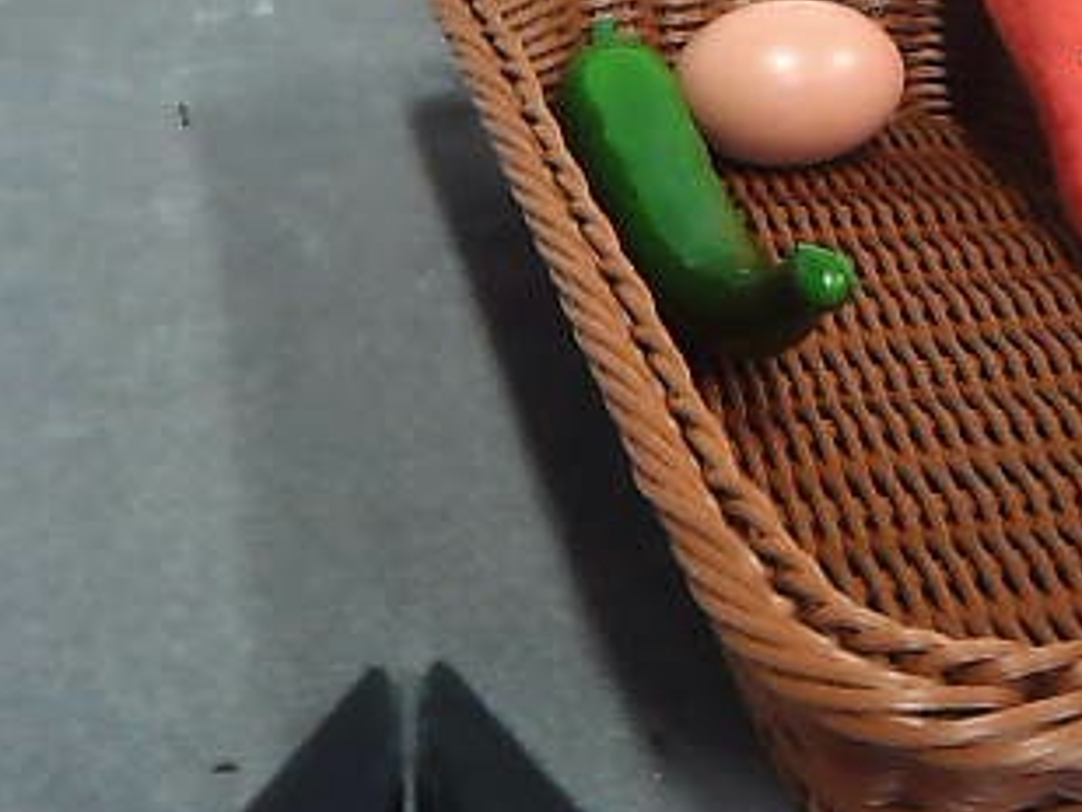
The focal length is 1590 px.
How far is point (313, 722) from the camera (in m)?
0.282
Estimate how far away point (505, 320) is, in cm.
39.0
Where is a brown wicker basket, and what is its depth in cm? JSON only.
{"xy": [1052, 568], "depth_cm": 30.2}
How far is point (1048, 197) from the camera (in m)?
0.417
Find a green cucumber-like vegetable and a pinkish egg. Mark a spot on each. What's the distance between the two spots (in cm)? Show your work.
Green cucumber-like vegetable: at (632, 124), depth ≈ 38.7 cm
Pinkish egg: at (793, 82), depth ≈ 41.0 cm
Offset across the image ≈ 4.6 cm
Depth offset = 41.0 − 38.7 = 2.3 cm
Distance = √(offset across the image² + depth offset²) = √(4.6² + 2.3²) = 5.1 cm
